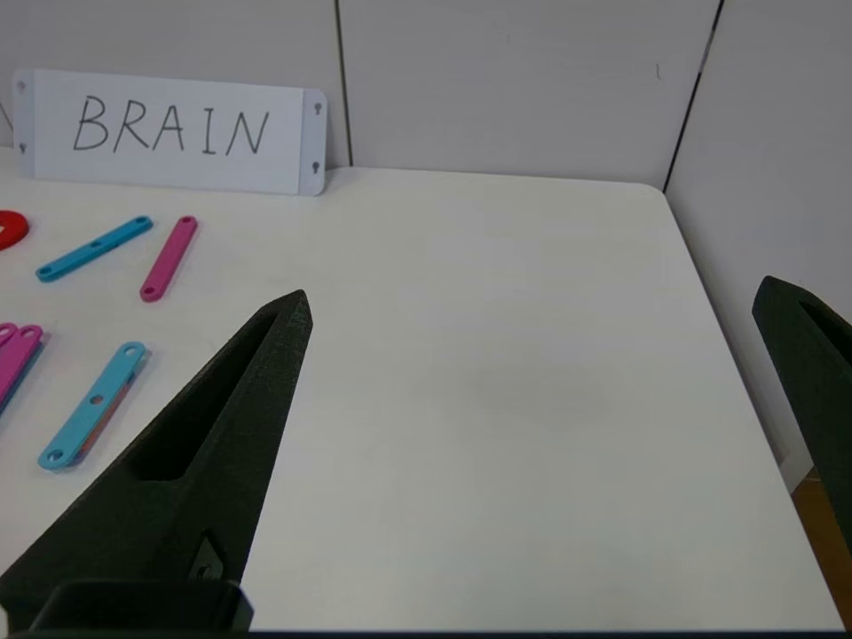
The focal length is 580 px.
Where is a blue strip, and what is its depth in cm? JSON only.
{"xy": [138, 224], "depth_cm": 58.8}
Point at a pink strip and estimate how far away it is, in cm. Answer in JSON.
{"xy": [0, 380], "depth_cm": 42.8}
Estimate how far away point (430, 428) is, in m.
0.436
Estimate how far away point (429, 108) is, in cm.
66.5
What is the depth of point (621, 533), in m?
0.383
